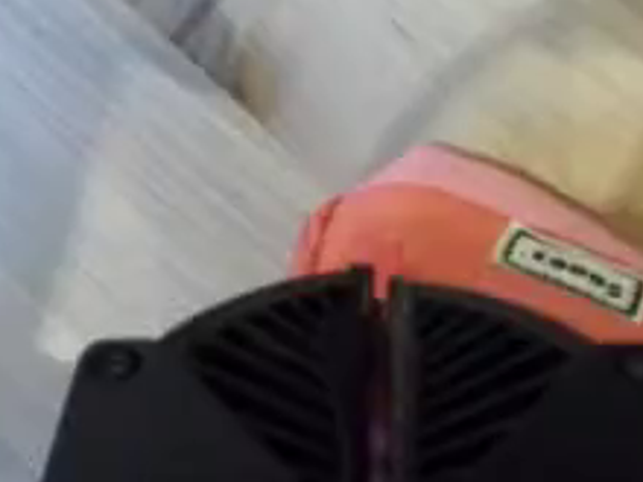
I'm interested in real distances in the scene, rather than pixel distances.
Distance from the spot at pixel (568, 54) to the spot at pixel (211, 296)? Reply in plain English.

They're about 12.6 centimeters apart.

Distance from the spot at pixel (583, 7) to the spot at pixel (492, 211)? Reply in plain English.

They're about 6.3 centimeters apart.

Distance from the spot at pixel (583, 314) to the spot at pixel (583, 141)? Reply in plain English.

They're about 6.5 centimeters apart.

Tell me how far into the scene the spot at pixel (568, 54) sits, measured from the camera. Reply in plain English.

Close to 28.0 centimeters.

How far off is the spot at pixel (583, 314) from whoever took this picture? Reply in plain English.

That's 23.6 centimeters.

